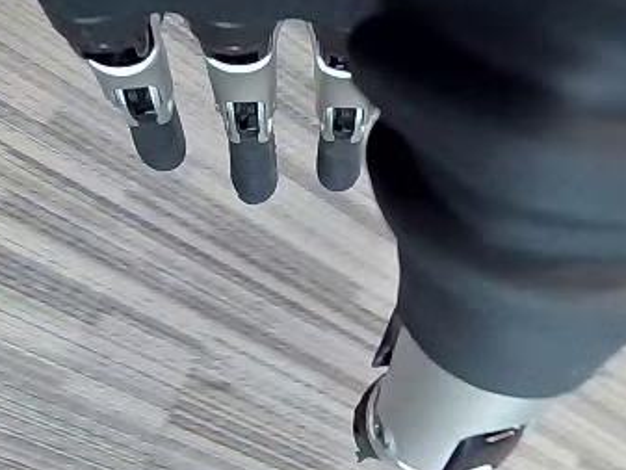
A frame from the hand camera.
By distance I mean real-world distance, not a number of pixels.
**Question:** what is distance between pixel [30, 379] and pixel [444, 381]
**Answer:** ~50.0 centimetres

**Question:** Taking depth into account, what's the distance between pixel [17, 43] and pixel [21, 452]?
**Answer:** ~37.6 centimetres

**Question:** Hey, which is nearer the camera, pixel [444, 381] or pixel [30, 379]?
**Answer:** pixel [444, 381]

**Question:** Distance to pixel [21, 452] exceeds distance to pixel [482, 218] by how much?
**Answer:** ~42.1 centimetres

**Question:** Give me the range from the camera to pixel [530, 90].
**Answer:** ~5.4 centimetres

